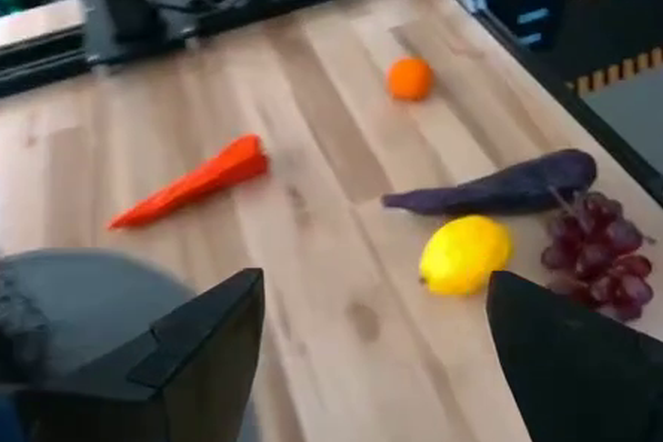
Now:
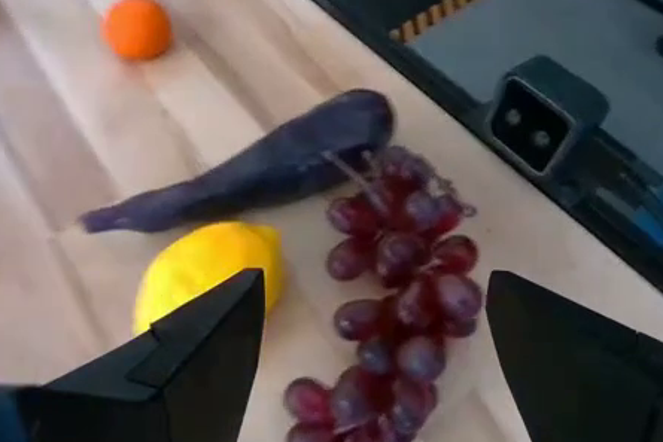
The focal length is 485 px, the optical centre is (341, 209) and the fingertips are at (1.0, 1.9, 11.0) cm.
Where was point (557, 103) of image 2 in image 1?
out of view
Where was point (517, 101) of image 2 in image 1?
out of view
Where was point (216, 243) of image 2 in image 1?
[479, 229]
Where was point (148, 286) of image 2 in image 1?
[430, 248]
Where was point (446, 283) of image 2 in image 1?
[628, 280]
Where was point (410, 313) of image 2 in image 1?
[600, 293]
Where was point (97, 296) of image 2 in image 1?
[381, 249]
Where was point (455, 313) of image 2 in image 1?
[632, 299]
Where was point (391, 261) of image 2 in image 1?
[589, 261]
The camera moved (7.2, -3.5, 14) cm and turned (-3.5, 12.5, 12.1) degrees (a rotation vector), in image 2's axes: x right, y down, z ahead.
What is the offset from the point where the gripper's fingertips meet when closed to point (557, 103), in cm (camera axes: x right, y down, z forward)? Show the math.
Same point in image 1: out of view, so can't triangulate
Estimated depth: about 22.1 cm
Right of the camera: about 10.0 cm
Down from the camera: about -4.9 cm
Offset = (right, down, depth) - fingertips = (10.0, -4.9, 22.1) - (1.0, 1.9, 11.0) = (9.0, -6.8, 11.1) cm
Between the fingers? no
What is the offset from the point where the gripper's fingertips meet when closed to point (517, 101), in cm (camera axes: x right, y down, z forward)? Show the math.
Same point in image 1: out of view, so can't triangulate
Estimated depth: about 23.7 cm
Right of the camera = (x - centre x) * depth / focal length = (517 - 341) * 23.7 / 485 = 8.6 cm
Down from the camera = (y - centre y) * depth / focal length = (101 - 209) * 23.7 / 485 = -5.3 cm
Offset = (right, down, depth) - fingertips = (8.6, -5.3, 23.7) - (1.0, 1.9, 11.0) = (7.6, -7.2, 12.7) cm
Between the fingers? no
